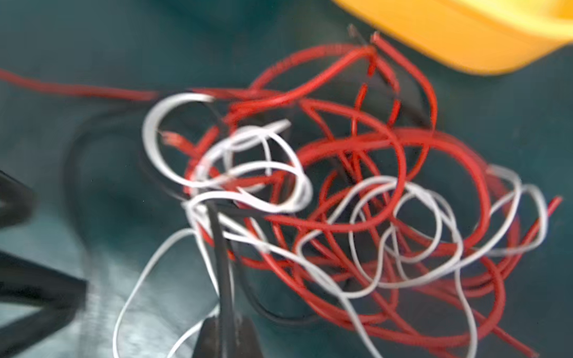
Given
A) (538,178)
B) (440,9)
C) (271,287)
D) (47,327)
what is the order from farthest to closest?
(538,178) → (271,287) → (440,9) → (47,327)

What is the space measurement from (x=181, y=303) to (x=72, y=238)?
0.073m

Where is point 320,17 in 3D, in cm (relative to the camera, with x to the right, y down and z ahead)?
(2.1, -9.7, 22.4)

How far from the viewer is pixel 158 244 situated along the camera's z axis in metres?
0.195

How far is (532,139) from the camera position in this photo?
223mm

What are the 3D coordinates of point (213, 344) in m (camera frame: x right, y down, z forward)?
(-0.017, 0.035, 0.084)

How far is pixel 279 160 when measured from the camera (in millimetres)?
205

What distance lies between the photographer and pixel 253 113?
20.9 centimetres

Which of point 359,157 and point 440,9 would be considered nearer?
point 440,9

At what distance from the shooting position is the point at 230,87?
21.2 cm

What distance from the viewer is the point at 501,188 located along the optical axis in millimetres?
217

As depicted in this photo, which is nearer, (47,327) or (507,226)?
(47,327)

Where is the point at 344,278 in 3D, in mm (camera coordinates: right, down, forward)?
(28, 47, 199)

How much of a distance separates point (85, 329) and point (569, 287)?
0.819ft

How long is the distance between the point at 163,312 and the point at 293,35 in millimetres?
170

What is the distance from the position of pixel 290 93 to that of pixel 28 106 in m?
0.167

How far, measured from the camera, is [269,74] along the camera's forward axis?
215mm

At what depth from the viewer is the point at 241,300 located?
195 mm

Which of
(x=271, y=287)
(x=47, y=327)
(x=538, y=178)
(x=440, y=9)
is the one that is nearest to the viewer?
(x=47, y=327)

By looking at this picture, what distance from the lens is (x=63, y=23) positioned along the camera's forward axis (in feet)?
0.685

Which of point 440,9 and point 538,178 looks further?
point 538,178

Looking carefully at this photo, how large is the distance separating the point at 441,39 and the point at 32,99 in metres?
0.242

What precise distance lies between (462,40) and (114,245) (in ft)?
0.689
